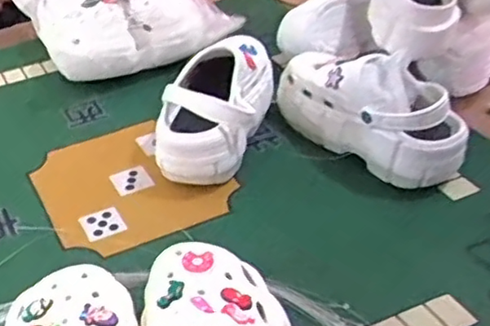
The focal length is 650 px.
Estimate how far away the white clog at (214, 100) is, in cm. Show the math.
Edge pixels: (247, 35), (175, 182)
Physical size: about 20.4 cm
Size in pixels = sqrt((247 - 175)^2 + (182 - 35)^2) = 164 px
Distance = focal length * physical size / size in pixels = 650 * 20.4 / 164 = 80.9 cm
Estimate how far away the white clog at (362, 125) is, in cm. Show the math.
Edge pixels: (288, 62), (464, 161)
Physical size: about 25.0 cm
Size in pixels = sqrt((464 - 288)^2 + (161 - 62)^2) = 202 px
Distance = focal length * physical size / size in pixels = 650 * 25.0 / 202 = 80.4 cm
